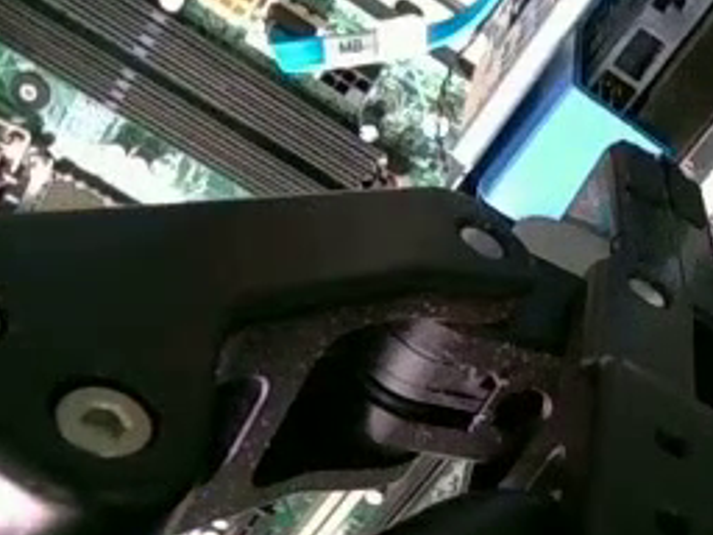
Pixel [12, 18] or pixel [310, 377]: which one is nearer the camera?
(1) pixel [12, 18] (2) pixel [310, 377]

2

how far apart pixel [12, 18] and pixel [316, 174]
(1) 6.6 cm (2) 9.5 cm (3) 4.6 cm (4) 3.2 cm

2

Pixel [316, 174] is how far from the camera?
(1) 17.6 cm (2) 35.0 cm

2

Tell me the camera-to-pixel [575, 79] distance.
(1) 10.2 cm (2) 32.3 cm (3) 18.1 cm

3

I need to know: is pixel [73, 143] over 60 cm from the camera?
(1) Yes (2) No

2

